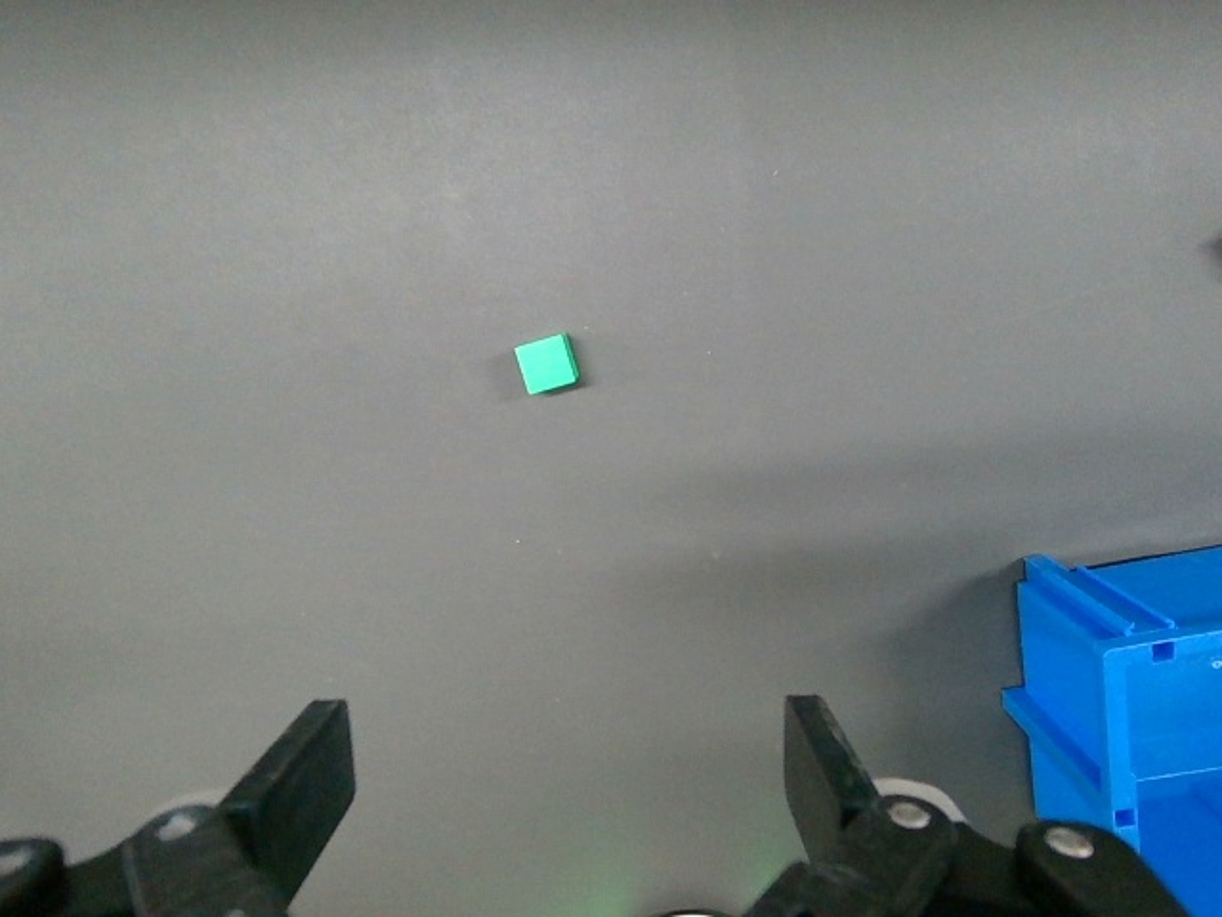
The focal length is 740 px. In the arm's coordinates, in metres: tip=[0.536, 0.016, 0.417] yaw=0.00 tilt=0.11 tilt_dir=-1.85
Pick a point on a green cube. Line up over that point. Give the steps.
Green cube: at (545, 362)
Where the gripper would land: (620, 440)
Offset right in the picture: about -0.052 m
Offset up in the picture: about 0.064 m
Picture right, in the arm's axes = (cos(yaw), sin(yaw)) = (cos(0.00), sin(0.00)) = (1.000, 0.000)
Picture up, in the arm's axes = (-sin(yaw), cos(yaw)) = (0.000, 1.000)
Move = offset right * picture right + offset up * picture up = -0.052 * (1.000, 0.000) + 0.064 * (0.000, 1.000) = (-0.052, 0.064) m
Goal = tip + move = (0.536, 0.016) + (-0.052, 0.064) = (0.484, 0.080) m
Length of the move = sqrt((-0.052)^2 + 0.064^2) = 0.082 m
Lined up already (within 0.02 m)? 0.082 >= 0.02, so no
